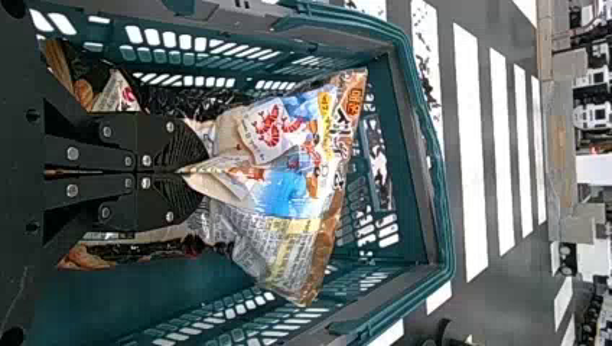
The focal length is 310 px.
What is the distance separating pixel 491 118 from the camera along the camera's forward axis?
324.3 cm

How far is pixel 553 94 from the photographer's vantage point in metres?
5.33

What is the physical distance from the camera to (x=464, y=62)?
2777 mm

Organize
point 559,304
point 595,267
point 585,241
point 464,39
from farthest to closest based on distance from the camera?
point 595,267 → point 559,304 → point 585,241 → point 464,39

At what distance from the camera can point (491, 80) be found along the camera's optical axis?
327.5 cm

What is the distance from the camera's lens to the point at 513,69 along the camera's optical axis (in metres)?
3.89

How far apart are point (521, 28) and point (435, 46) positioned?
2.89m

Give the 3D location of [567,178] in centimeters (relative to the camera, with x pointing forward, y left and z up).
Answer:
(570.0, -481.4, -12.0)

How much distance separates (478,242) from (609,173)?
18.772ft

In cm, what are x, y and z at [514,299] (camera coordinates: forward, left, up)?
(367.4, -246.9, -151.7)

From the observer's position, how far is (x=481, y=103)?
305.4 centimetres

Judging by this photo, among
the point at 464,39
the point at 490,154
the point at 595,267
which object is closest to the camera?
the point at 464,39

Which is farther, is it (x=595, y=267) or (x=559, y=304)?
(x=595, y=267)

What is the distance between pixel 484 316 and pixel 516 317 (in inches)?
44.26

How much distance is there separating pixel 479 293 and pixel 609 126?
20.896 ft

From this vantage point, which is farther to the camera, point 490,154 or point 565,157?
point 565,157

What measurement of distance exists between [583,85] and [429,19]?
6.63 meters

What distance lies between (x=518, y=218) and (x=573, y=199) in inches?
121.81

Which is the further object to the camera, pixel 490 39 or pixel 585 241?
pixel 585 241

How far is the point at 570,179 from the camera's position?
19.132 ft

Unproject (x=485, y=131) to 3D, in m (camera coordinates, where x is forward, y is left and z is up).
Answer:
(3.119, -1.800, 0.399)

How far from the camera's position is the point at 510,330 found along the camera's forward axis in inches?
138.84

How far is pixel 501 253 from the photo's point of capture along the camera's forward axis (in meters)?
3.38
